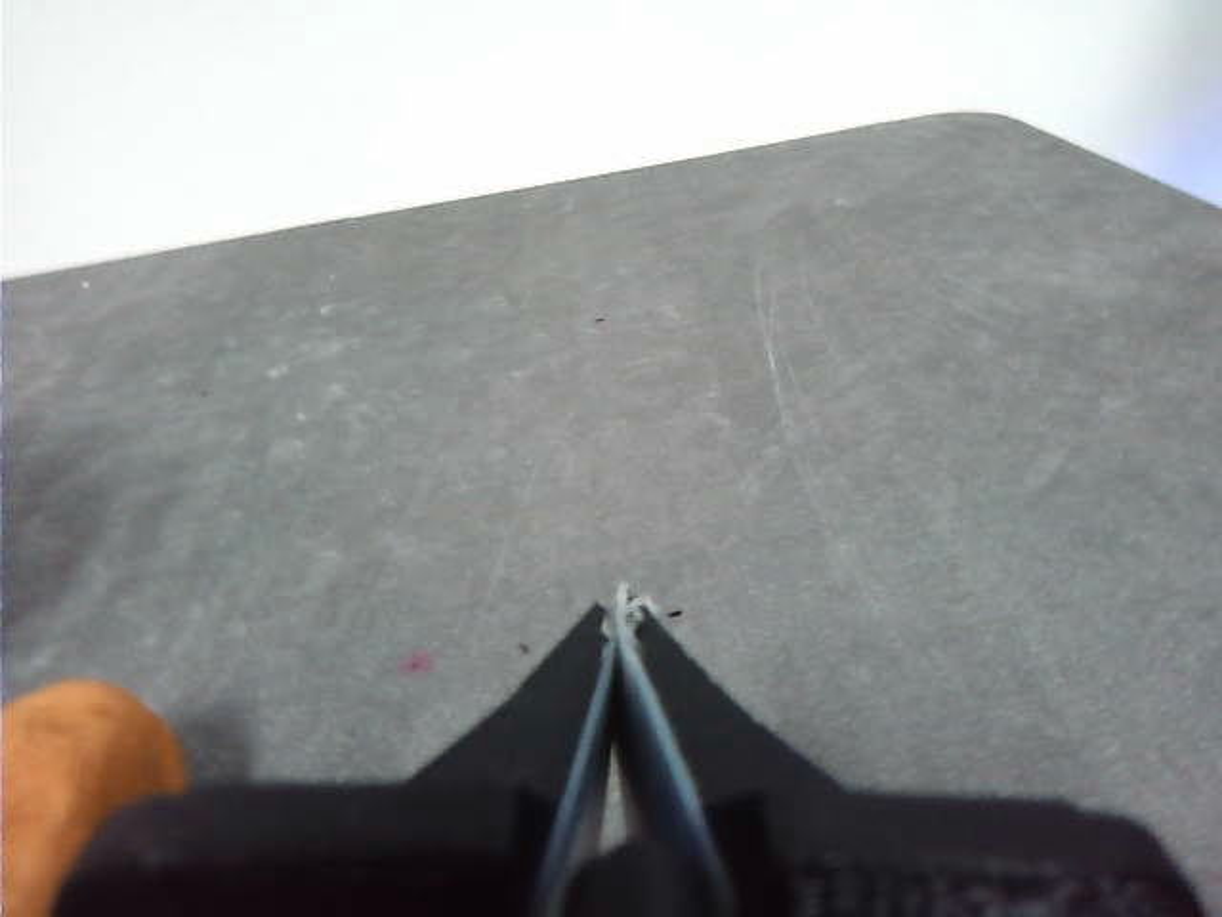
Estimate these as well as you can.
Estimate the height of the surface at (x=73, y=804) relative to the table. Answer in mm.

53 mm.

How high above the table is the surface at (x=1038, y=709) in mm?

0 mm.

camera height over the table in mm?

217 mm.

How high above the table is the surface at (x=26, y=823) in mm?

57 mm.

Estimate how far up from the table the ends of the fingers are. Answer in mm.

123 mm.

